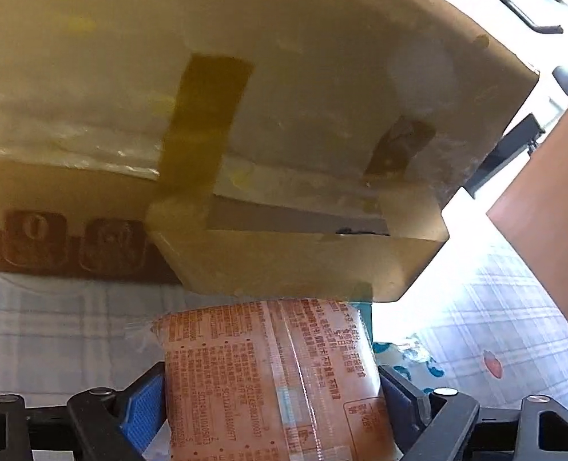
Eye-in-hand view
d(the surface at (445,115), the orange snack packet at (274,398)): 179 mm
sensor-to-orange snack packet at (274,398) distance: 115 mm
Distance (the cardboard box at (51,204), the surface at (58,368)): 84 mm
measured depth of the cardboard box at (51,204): 189 mm
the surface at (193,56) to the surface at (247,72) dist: 24 mm
